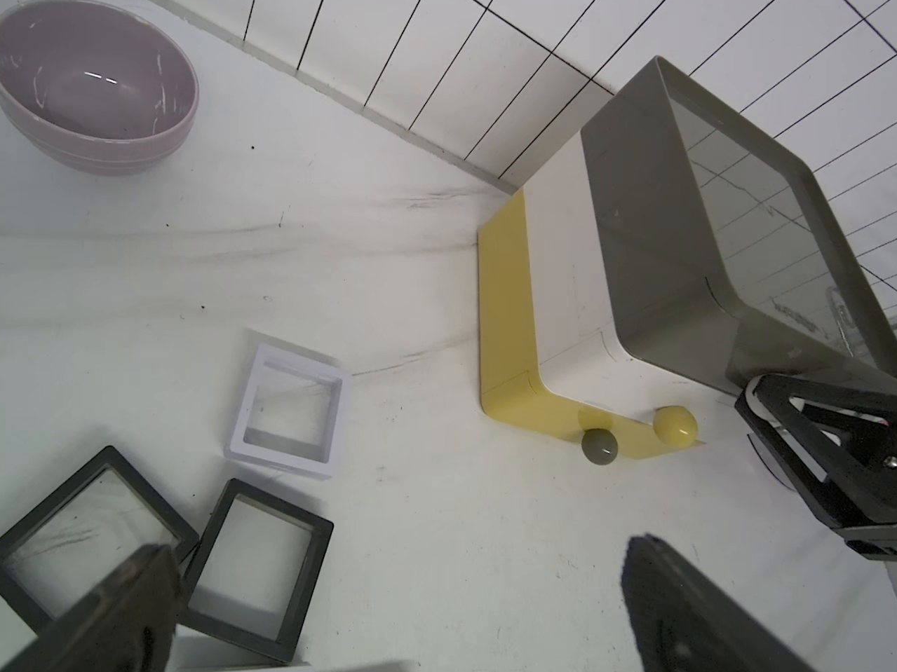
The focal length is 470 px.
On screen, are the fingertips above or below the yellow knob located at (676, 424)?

Below

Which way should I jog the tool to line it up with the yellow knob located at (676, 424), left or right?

Right

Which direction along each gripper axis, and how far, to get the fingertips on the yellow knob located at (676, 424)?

Right 8.2 inches, down 5.7 inches, forward 7.9 inches

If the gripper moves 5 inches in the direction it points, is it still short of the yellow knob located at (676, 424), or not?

Yes

